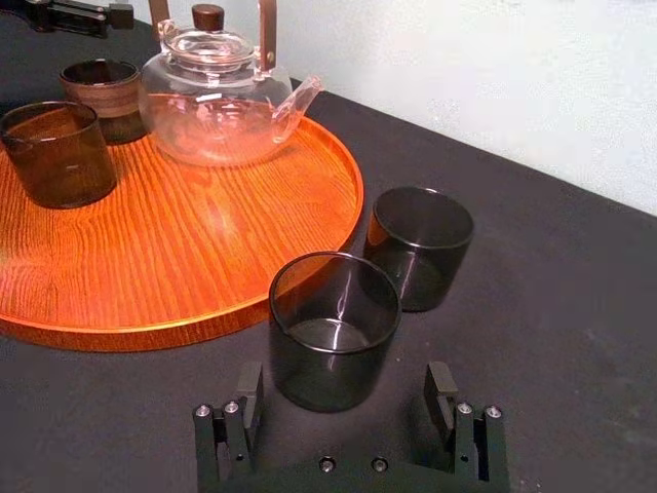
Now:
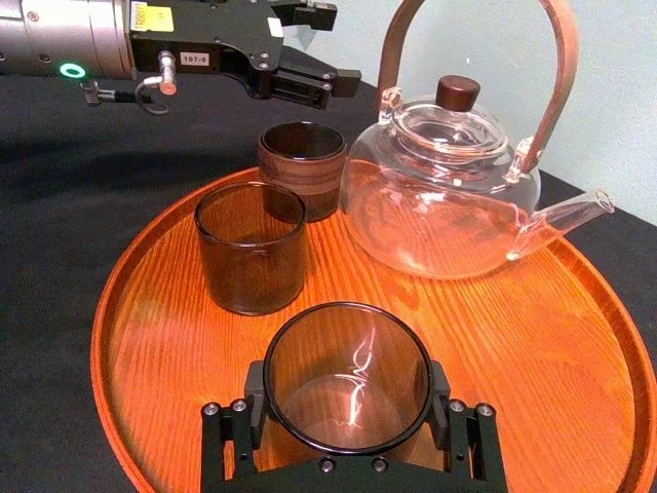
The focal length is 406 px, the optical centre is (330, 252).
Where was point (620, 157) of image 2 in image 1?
[374, 72]
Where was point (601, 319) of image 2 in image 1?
[345, 175]
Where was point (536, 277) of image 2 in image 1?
[305, 158]
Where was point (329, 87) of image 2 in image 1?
[103, 18]
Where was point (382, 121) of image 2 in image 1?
[164, 50]
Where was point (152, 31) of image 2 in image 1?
out of view
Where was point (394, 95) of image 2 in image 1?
[168, 25]
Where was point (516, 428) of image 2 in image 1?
[273, 240]
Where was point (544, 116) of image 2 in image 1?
[262, 26]
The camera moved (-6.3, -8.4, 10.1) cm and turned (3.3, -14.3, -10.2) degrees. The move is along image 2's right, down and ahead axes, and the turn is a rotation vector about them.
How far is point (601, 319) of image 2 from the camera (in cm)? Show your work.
Match in image 1: (345, 175)
Lens distortion: small
With the camera's turn undone = (345, 175) rotated by (-3.3, 14.3, 10.2) degrees = (461, 209)
Disparity in x = 461 - 601 = -140 px
Pixels from centre = 461 - 330 = 131 px
Depth = (focal length * move right - pixels from centre * move ahead) / disparity = (406 * (-6.3) - 131 * 10.1) / (-140) = (-2557.8 - 1323.1) / (-140) = -3880.9 / (-140) = 27.7 cm
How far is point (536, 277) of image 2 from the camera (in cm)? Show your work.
Match in image 1: (305, 158)
Lens distortion: small
With the camera's turn undone = (305, 158) rotated by (-3.3, 14.3, 10.2) degrees = (422, 187)
Disparity in x = 422 - 536 = -114 px
Pixels from centre = 422 - 330 = 92 px
Depth = (focal length * move right - pixels from centre * move ahead) / disparity = (406 * (-6.3) - 92 * 10.1) / (-114) = (-2557.8 - 929.2) / (-114) = -3487 / (-114) = 30.6 cm
